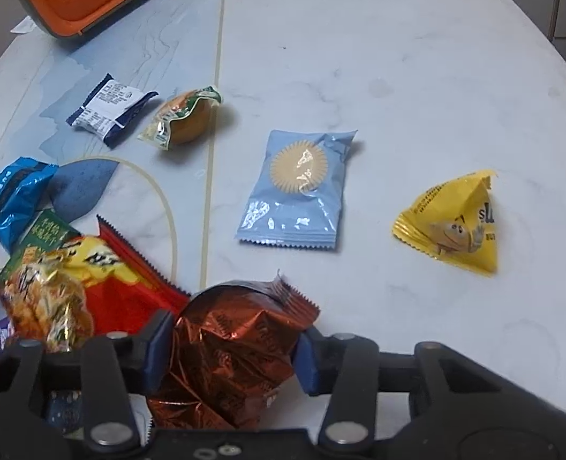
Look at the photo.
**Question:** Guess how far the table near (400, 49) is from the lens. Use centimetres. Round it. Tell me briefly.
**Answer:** Roughly 30 centimetres from the viewpoint.

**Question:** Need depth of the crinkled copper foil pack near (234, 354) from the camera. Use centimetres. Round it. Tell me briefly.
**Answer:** It's 12 centimetres away.

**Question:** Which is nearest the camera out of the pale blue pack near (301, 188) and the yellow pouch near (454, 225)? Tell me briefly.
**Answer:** The yellow pouch is closer.

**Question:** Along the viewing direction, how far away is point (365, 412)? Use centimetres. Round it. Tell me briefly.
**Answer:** Depth: 7 centimetres.

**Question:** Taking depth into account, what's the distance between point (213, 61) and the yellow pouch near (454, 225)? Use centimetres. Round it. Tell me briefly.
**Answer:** It's about 27 centimetres.

